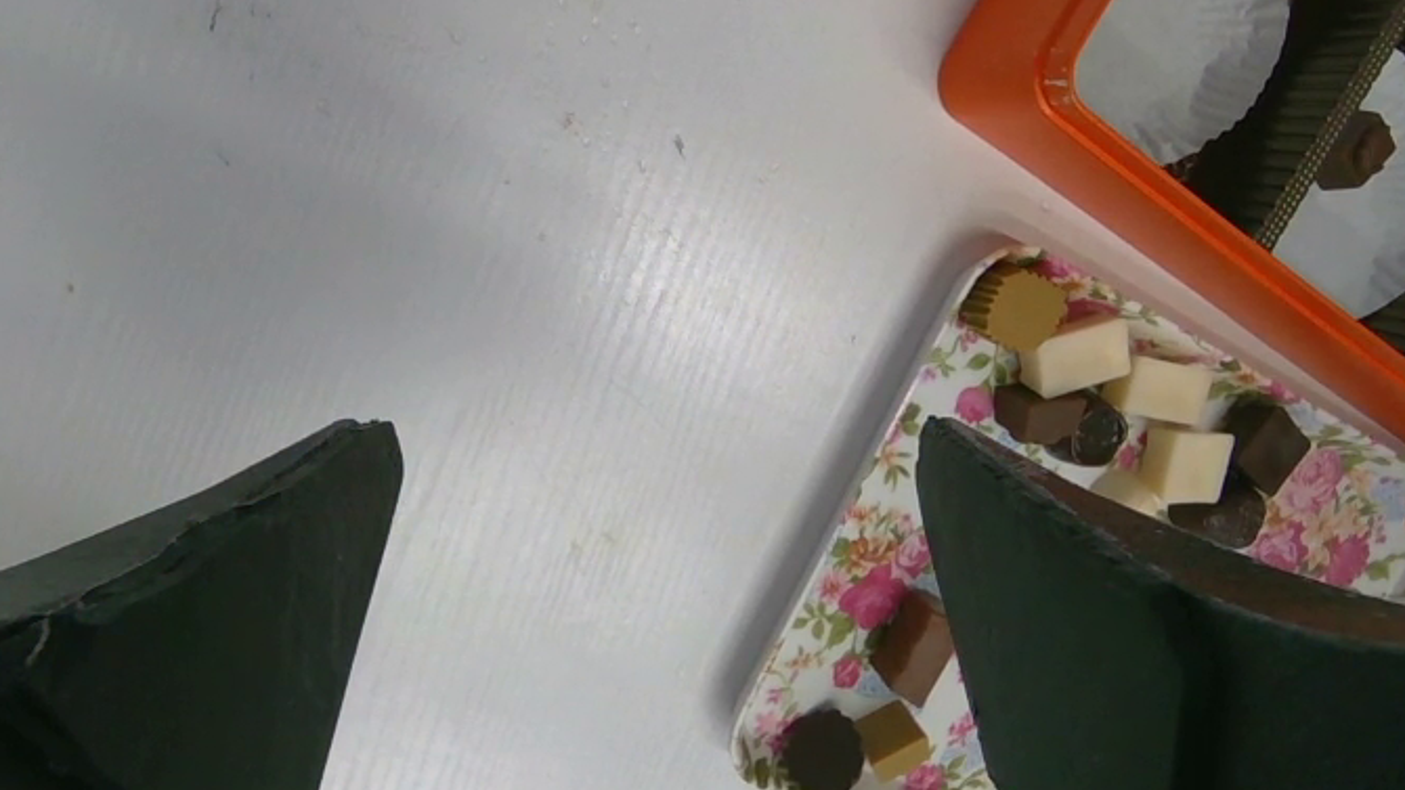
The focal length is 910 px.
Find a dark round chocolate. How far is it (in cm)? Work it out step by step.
Pixel: (823, 744)
Endpoints: (783, 753), (862, 753)
Span in pixels = 862 - 783 = 79 px
True span ≈ 2.8 cm
Depth = focal length · true span / span in pixels = 910 · 2.8 / 79 = 32.3 cm
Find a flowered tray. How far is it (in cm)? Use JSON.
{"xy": [1372, 527], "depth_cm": 39.2}
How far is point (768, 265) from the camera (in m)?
0.295
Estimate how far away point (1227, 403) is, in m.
0.350
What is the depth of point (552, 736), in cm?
31.4
